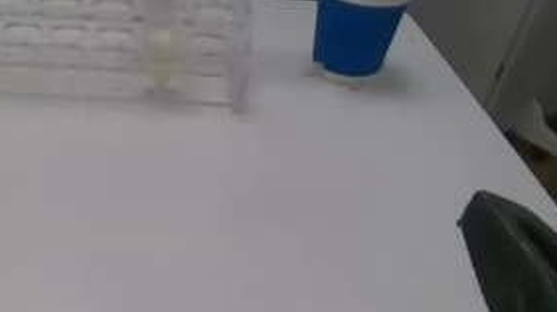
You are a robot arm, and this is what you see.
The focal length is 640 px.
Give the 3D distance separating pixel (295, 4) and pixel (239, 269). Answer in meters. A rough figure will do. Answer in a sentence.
The distance separating pixel (295, 4) and pixel (239, 269) is roughly 0.41 m.
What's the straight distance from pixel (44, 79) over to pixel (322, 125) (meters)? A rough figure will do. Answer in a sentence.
The Euclidean distance from pixel (44, 79) to pixel (322, 125) measures 0.22 m.
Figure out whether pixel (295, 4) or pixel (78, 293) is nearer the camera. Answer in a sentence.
In the depth comparison of pixel (78, 293) and pixel (295, 4), the closer one is pixel (78, 293).
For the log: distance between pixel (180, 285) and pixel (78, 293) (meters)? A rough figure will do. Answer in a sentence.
The estimated distance from pixel (78, 293) to pixel (180, 285) is 0.05 m.
